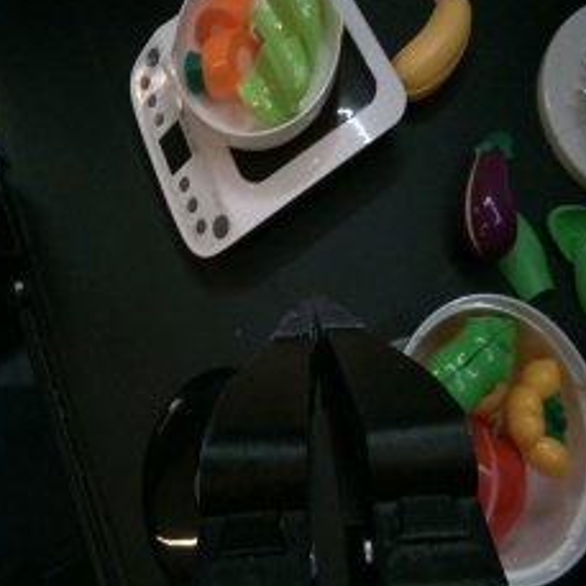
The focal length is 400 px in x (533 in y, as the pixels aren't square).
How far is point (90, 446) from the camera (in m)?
0.308
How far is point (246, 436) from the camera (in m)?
0.075
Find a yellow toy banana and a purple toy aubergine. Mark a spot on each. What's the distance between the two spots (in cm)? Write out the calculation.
Yellow toy banana: pixel (433, 39), depth ≈ 32.8 cm
Purple toy aubergine: pixel (487, 200), depth ≈ 28.5 cm
Gap across the image ≈ 10.8 cm
Depth gap = 32.8 − 28.5 = 4.3 cm
Straight-line distance = √(gap across the image² + depth gap²) = √(10.8² + 4.3²) = 11.6 cm
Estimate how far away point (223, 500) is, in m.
0.071
